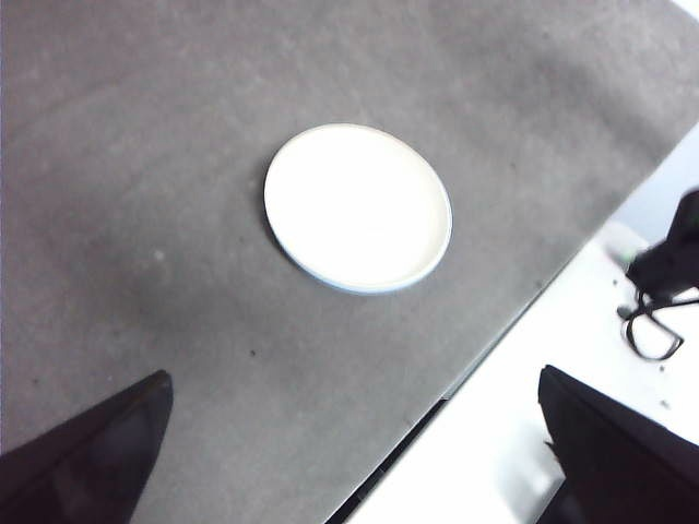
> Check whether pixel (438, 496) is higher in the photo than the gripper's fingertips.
no
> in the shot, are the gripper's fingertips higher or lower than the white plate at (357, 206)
lower
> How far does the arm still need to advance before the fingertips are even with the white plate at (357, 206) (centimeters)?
43.5 cm
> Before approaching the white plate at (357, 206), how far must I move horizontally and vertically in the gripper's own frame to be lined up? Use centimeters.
left 0.1 cm, down 6.4 cm
